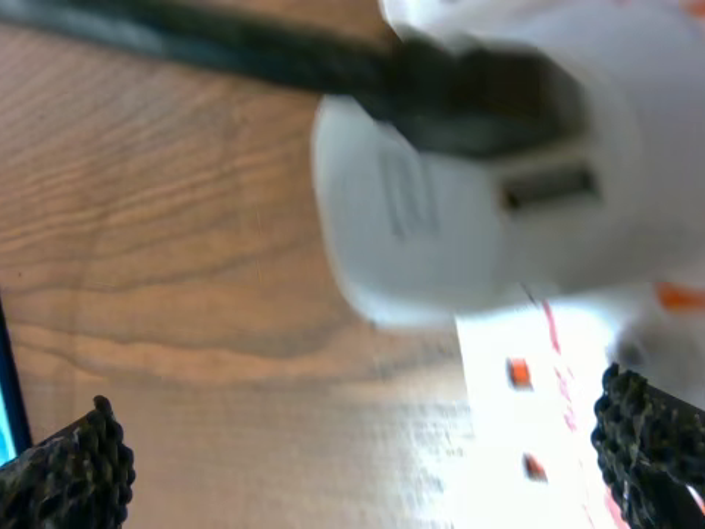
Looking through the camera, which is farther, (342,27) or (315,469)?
(315,469)

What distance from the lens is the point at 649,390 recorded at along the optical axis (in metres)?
0.084

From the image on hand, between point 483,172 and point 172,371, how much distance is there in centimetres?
18.3

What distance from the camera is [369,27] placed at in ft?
0.475

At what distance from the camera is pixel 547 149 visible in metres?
0.069

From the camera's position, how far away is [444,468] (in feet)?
0.497

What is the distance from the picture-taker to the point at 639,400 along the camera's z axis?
8.3 cm

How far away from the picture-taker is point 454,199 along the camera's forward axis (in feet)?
0.255

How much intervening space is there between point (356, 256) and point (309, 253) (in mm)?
78

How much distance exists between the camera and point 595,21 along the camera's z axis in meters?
0.068

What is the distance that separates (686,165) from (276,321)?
14.0cm

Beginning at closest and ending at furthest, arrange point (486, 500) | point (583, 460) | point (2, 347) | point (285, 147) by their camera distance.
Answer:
point (583, 460) → point (486, 500) → point (285, 147) → point (2, 347)

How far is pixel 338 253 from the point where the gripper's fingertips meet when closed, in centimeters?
3.7

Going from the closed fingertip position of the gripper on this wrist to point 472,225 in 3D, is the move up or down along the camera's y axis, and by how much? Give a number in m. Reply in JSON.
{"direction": "up", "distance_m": 0.041}

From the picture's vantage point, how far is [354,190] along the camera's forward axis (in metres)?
0.088

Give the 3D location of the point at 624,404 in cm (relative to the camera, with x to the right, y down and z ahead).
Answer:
(4.8, 2.5, 8.5)

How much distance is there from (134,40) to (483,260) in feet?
0.194

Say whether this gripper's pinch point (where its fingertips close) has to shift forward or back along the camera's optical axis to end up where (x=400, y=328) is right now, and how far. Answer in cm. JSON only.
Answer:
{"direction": "forward", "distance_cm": 5.8}

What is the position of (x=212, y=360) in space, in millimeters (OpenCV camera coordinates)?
(-59, 40, 199)

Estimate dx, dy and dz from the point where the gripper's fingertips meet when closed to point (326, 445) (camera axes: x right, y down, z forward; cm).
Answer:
(-0.8, 3.2, 7.9)

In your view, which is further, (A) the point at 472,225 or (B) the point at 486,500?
(B) the point at 486,500

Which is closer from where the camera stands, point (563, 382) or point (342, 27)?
point (563, 382)

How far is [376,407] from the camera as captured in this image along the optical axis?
161 millimetres

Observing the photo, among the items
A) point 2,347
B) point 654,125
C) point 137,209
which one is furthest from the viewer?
point 2,347

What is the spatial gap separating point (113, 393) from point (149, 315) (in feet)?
0.183

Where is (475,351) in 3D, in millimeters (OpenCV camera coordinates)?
(29, 21, 115)
